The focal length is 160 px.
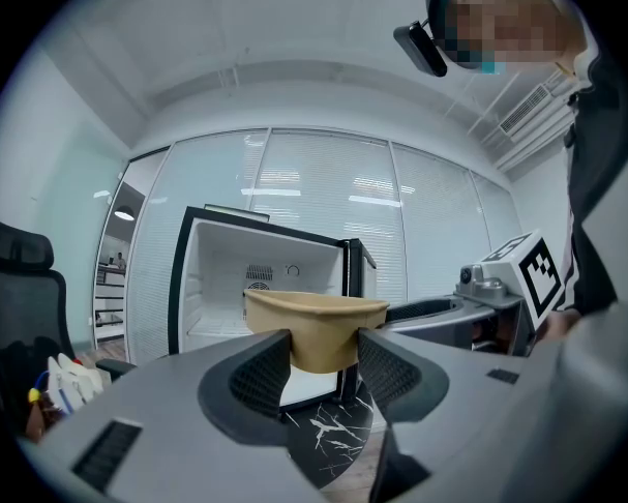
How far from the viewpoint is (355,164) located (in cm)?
114.0

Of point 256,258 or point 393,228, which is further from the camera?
point 393,228

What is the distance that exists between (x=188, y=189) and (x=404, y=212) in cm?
170.2

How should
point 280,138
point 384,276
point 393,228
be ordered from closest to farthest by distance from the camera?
point 384,276, point 393,228, point 280,138

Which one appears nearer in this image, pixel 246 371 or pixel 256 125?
pixel 246 371

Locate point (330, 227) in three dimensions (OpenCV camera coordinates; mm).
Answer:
(107, -159, 1002)

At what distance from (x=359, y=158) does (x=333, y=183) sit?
14.27 inches

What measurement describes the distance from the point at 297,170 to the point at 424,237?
1082 millimetres

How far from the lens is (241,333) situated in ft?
1.108

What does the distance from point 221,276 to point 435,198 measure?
1583mm

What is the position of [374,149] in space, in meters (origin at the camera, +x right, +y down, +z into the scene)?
(0.522, -0.910, 1.194)

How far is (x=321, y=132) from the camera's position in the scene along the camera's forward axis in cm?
121.1

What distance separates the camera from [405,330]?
95 mm

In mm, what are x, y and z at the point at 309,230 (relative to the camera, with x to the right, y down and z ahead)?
(-27, -136, 993)

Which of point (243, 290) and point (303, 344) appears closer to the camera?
point (303, 344)

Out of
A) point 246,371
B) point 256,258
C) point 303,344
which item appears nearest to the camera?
point 246,371

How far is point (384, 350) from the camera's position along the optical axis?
0.262ft

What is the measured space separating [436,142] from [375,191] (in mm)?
1222

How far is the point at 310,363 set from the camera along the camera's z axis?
107 mm

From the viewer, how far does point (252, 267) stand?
1.693 feet

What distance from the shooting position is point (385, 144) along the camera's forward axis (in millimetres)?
1219

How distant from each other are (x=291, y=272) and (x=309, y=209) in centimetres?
57.7

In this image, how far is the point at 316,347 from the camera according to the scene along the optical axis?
0.351ft
